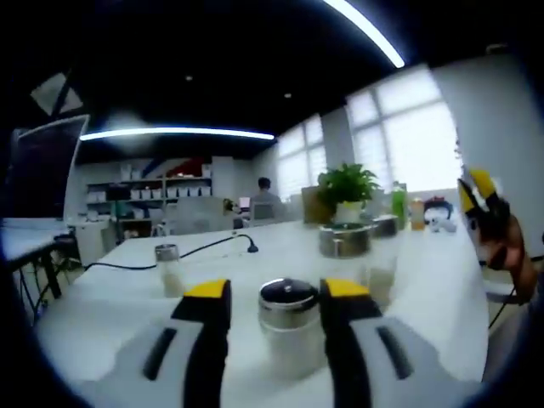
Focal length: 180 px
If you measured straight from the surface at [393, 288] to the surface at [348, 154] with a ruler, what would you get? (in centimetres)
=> 290.8 centimeters.
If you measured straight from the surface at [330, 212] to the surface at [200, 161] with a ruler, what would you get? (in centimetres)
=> 477.9 centimeters.
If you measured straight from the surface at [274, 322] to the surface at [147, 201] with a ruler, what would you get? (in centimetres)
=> 516.6 centimeters.
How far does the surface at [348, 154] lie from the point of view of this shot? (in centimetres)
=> 277.1 centimeters.
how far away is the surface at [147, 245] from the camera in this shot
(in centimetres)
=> 62.0 centimeters.
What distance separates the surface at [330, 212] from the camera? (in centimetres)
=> 107.7 centimeters.
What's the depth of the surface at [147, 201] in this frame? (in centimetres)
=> 390.0 centimeters.
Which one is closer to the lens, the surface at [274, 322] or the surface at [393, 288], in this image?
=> The surface at [274, 322].
